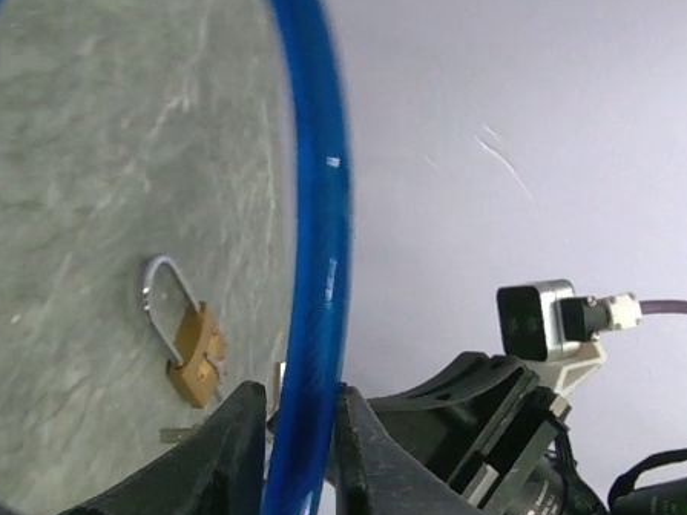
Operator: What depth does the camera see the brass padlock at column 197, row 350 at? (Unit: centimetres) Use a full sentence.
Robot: The distance from the camera to the brass padlock at column 197, row 350 comes out to 42.3 cm.
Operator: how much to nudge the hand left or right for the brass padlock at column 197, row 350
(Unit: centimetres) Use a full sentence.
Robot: To line the gripper up with the brass padlock at column 197, row 350, it needs to move 7.9 cm left.
